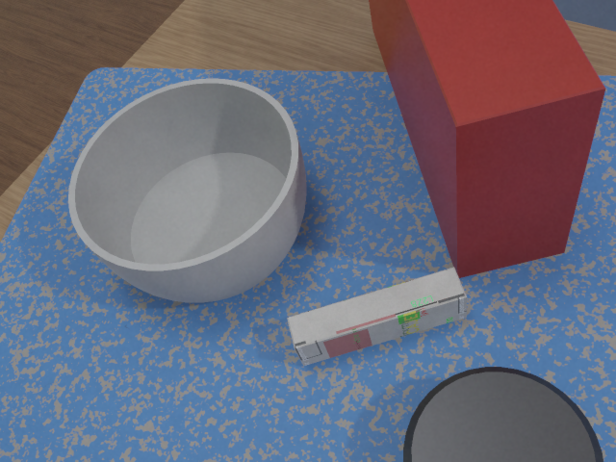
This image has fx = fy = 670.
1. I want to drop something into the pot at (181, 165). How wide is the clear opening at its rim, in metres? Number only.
0.128
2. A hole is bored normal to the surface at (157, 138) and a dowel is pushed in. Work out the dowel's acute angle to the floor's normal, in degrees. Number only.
81
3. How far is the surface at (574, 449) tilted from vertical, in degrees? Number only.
90
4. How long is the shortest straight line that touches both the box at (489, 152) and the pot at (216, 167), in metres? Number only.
0.068
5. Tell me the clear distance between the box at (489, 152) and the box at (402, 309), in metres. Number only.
0.006
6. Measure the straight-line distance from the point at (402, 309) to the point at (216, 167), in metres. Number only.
0.173
